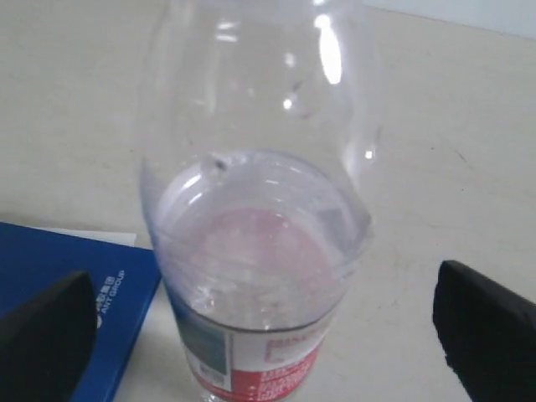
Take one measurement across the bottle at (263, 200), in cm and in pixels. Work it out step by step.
Actual size: about 15.4 cm
Endpoints: (142, 200), (360, 200)
Size in pixels = 360 - 142 = 218 px
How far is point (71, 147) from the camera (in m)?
0.313
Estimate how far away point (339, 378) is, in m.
0.218
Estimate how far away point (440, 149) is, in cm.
34.1
